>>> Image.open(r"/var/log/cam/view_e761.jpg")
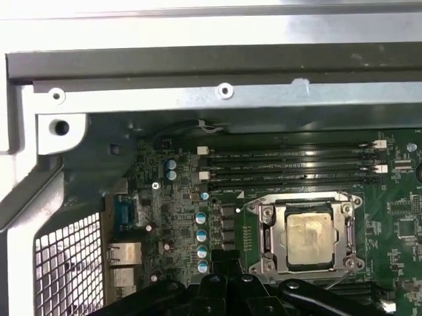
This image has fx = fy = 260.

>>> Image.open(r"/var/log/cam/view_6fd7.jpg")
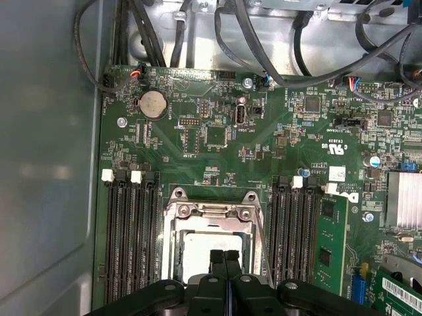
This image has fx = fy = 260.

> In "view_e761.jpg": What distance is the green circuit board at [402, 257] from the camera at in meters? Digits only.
0.231
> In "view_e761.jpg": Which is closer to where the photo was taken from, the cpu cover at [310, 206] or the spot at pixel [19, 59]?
spot at pixel [19, 59]
